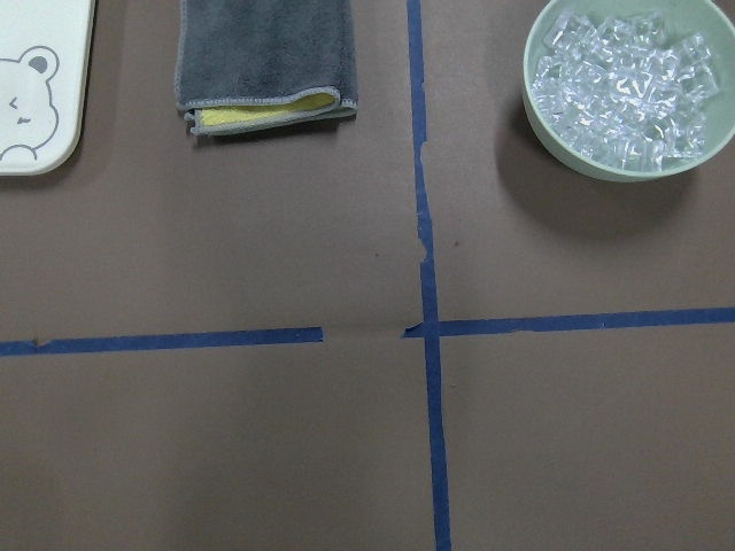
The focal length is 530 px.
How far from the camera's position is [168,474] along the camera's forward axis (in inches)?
13.41

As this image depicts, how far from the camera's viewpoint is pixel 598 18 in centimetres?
34.7

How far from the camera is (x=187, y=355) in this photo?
0.354 metres

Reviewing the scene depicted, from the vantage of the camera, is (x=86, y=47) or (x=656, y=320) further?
(x=86, y=47)

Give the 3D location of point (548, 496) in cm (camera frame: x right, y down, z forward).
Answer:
(11.2, 13.9, 33.1)

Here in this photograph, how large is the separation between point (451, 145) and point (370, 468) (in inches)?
8.84

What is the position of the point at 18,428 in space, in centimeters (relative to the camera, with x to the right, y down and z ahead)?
(-23.1, 10.2, 34.9)

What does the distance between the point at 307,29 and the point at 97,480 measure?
0.335 metres

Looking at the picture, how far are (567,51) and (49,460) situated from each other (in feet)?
1.408

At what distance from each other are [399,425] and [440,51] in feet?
0.868

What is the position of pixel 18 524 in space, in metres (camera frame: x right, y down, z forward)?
(-0.224, 0.161, 0.338)

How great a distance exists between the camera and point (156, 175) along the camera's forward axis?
1.233 ft

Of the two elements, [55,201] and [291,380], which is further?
[55,201]

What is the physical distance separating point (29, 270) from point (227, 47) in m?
0.208

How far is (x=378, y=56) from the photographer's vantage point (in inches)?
15.17

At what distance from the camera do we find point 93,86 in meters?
0.389

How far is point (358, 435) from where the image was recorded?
341mm

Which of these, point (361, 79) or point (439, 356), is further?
point (361, 79)

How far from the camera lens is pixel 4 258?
14.52 inches

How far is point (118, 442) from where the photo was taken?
0.345 meters

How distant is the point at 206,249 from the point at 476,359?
19.7cm
